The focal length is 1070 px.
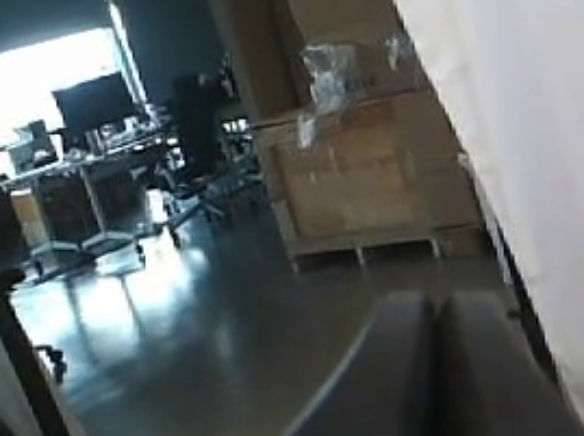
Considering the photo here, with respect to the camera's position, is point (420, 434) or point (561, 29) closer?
point (420, 434)

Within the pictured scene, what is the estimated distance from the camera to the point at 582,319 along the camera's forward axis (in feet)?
4.53

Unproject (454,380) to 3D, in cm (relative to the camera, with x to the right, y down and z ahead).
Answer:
(1.5, 1.5, 9.8)

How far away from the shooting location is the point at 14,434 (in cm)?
313.6

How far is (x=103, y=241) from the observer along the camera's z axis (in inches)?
246.87

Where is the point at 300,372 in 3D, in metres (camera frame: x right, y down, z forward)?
(0.033, 0.497, 3.580)

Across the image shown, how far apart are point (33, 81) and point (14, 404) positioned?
342.7 centimetres

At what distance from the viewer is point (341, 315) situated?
4.10m

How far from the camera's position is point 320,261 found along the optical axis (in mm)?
5094

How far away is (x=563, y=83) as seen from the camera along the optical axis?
123.0 centimetres

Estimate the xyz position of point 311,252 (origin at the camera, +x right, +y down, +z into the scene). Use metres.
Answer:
(0.094, 0.163, 5.140)

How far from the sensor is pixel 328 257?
5121 mm

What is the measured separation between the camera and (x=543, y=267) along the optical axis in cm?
139.0

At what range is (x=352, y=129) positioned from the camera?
4647 mm

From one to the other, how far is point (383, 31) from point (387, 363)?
433.3 centimetres

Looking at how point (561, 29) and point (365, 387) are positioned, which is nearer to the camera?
point (365, 387)

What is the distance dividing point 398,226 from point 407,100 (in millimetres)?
580

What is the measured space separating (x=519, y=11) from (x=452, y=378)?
1187mm

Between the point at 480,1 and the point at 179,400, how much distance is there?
8.727 ft

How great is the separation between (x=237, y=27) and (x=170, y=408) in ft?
5.60
